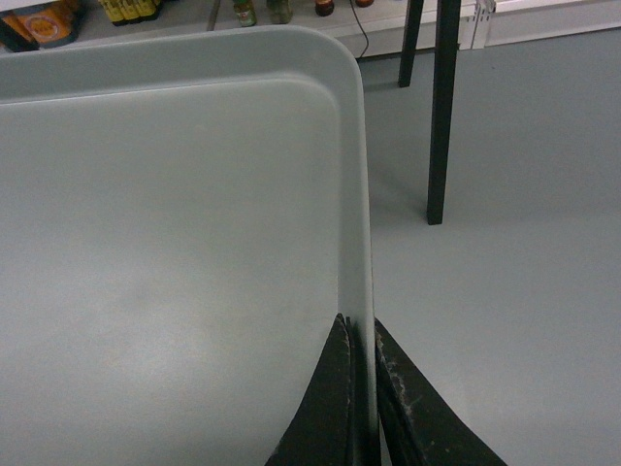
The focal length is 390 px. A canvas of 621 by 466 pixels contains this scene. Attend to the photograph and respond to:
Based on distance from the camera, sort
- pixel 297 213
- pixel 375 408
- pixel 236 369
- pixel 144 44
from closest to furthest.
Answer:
pixel 375 408 → pixel 236 369 → pixel 297 213 → pixel 144 44

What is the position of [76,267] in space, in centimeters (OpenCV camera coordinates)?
(-7.4, 0.8, 11.9)

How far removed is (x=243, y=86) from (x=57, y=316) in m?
0.100

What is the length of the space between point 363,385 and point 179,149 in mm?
102

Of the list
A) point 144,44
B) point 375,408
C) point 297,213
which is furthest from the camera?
point 144,44

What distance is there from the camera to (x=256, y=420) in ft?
0.302

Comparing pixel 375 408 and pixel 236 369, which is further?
pixel 236 369

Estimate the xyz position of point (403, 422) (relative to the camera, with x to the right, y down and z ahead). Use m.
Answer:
(0.015, 0.031, 0.065)

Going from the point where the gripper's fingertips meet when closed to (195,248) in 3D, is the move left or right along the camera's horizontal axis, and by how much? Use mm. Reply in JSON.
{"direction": "left", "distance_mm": 45}

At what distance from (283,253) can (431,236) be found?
978mm

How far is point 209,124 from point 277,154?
3.0 cm

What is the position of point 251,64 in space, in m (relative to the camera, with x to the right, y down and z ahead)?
(-0.025, -0.067, 0.148)

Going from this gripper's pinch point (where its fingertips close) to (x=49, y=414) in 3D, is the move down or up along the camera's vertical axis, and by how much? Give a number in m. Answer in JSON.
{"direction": "down", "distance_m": 0.022}

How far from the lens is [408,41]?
1.114m

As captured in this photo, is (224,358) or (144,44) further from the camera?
(144,44)

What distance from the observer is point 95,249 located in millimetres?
121

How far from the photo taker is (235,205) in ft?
0.409

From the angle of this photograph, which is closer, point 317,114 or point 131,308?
point 131,308

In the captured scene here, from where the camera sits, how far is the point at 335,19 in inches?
50.83

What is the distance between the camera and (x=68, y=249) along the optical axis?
0.403 feet

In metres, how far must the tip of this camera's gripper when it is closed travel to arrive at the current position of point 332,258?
0.022

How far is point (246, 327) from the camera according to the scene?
104mm

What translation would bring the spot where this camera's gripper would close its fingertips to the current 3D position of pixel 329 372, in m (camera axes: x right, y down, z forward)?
(-0.007, 0.002, -0.026)

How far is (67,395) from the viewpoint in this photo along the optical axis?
103 millimetres

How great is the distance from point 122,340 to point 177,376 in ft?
0.065

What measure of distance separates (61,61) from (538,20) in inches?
60.38

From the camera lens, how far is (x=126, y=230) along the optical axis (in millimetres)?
123
